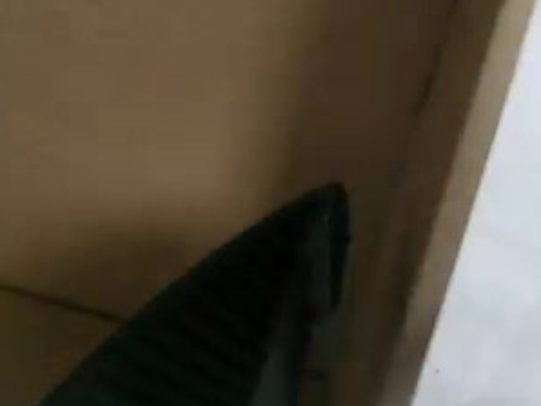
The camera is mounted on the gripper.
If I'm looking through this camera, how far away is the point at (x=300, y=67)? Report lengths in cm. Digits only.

16.4

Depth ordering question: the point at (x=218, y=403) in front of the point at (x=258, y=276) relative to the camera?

Yep.

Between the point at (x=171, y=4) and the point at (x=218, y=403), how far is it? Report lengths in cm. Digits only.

9.2

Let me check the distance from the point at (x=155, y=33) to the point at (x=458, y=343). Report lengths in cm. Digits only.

8.9

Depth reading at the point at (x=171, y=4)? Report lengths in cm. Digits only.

16.3

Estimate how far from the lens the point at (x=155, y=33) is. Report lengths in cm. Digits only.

16.4

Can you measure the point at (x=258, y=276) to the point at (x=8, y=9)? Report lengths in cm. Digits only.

8.4

